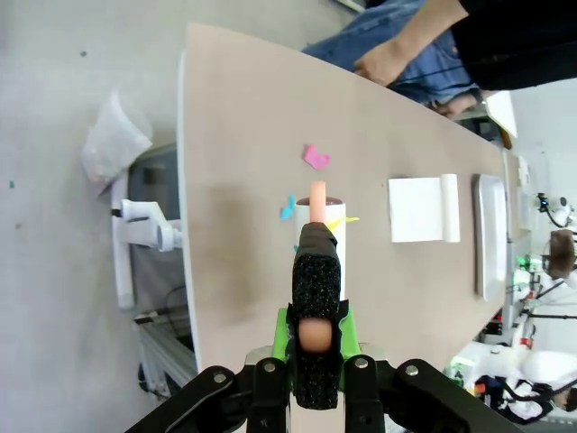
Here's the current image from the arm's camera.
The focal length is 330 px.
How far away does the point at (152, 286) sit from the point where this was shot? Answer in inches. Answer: 42.6 in
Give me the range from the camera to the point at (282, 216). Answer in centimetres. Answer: 37.1 cm
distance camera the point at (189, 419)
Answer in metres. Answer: 0.077 m
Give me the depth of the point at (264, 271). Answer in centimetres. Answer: 35.4 cm
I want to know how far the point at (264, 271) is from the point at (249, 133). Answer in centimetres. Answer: 15.2 cm
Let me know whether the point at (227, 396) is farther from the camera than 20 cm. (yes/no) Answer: no
